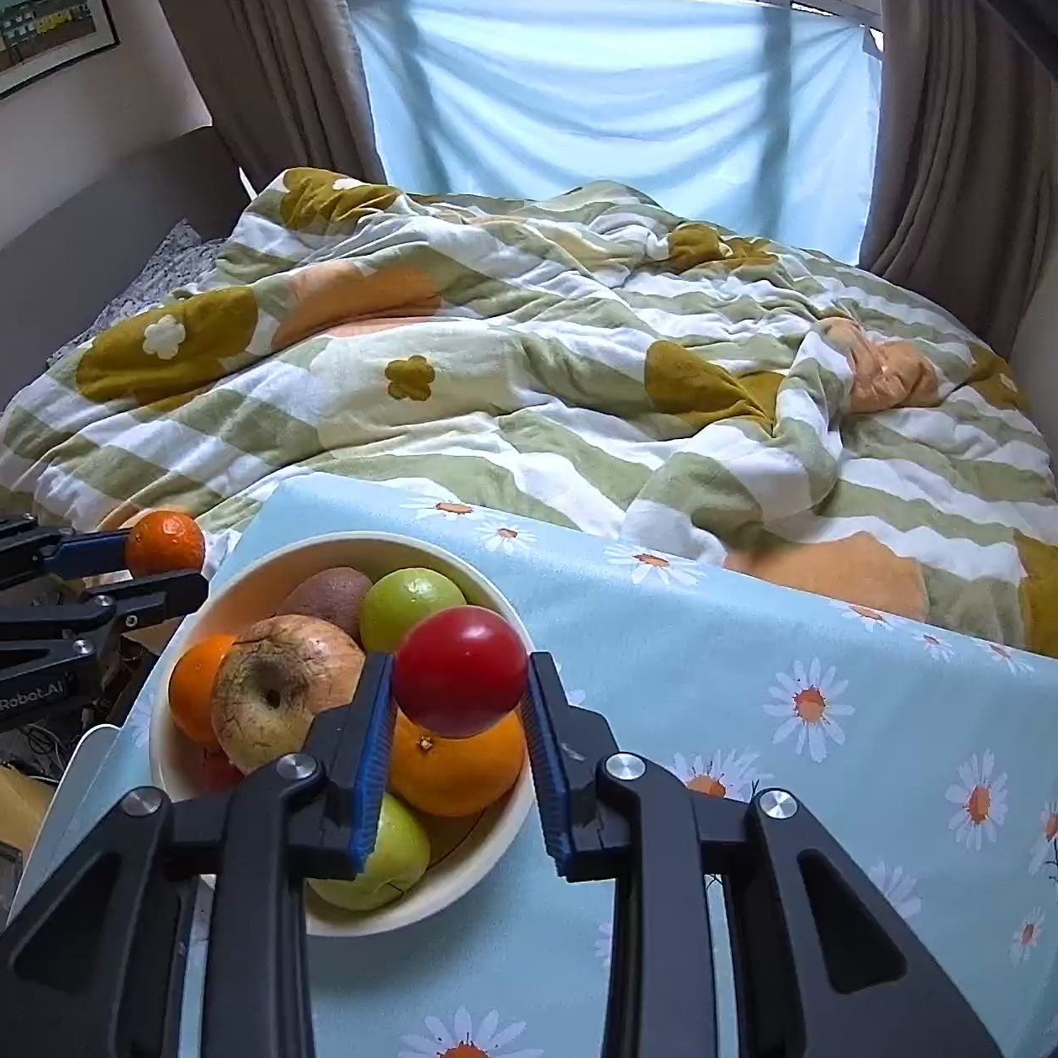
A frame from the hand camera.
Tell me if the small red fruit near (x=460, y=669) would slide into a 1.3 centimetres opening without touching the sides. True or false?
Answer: false
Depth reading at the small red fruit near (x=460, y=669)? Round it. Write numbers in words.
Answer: ten centimetres
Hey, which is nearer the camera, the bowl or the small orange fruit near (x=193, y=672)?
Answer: the bowl
